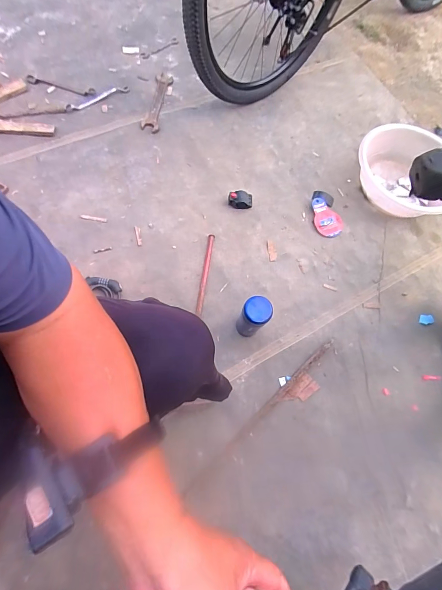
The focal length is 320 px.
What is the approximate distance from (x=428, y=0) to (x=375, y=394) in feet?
5.449

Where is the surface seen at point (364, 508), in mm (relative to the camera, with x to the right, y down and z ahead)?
(324, 483, 728)

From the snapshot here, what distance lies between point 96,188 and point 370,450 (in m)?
1.000

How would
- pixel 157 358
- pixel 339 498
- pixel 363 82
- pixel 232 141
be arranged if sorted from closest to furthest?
1. pixel 157 358
2. pixel 339 498
3. pixel 232 141
4. pixel 363 82

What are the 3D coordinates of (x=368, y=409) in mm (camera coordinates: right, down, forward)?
(368, 285, 804)

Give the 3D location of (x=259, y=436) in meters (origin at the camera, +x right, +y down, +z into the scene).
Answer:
(0.091, 0.333, 0.759)

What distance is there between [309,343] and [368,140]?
65.2 cm

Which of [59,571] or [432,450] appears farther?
[432,450]

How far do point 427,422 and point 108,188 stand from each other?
41.52 inches

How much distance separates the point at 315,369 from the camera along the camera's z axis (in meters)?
0.818

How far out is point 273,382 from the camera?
2.634 ft

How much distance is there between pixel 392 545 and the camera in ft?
2.301

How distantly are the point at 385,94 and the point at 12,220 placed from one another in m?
1.366

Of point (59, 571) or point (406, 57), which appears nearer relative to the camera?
point (59, 571)

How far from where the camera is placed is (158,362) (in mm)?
330

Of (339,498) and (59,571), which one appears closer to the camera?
(59,571)

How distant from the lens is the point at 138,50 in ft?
3.648

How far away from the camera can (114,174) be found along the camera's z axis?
3.144ft

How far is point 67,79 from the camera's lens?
1.047m

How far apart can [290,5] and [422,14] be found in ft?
3.272

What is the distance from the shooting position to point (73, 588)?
1.988 ft

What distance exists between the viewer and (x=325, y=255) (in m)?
0.948

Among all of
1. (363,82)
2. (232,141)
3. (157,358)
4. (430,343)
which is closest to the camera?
(157,358)
